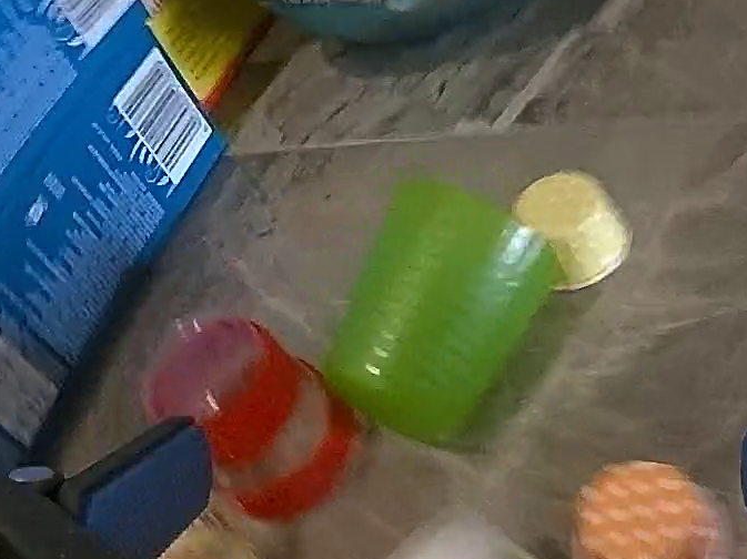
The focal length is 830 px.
Question: Quick one: the green plastic cup @ <451, 287> wider than 4.9 cm?
A) Yes
B) No
Answer: A) Yes

Question: In this photo, with respect to the green plastic cup @ <451, 287>, does the red cup @ <279, 432> appear left or right?
A) right
B) left
Answer: B) left

Question: Pick right or left: which side of the yellow dotted paper cup @ <568, 206> is the green plastic cup @ <451, 287> on in the image?
A) left
B) right
Answer: A) left

Question: vertically in the picture, does the red cup @ <279, 432> go down or up to reach the green plastic cup @ <451, 287>?
A) down
B) up
Answer: B) up

Question: Tell me whether the yellow dotted paper cup @ <568, 206> needs to go down or up in the image to reach the red cup @ <279, 432>.
A) up
B) down
Answer: B) down

